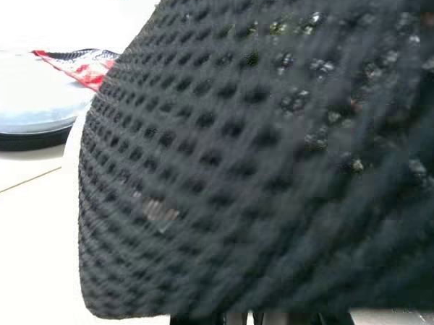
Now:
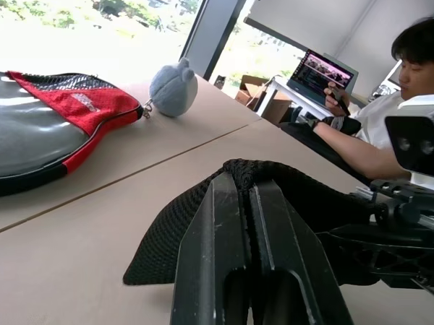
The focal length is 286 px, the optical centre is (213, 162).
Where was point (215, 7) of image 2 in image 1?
out of view
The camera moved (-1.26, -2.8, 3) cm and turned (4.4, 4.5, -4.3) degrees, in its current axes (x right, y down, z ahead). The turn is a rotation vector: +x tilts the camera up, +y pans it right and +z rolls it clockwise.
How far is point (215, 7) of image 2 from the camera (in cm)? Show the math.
Same point in image 1: out of view, so can't triangulate
Depth ~ 105.6 cm
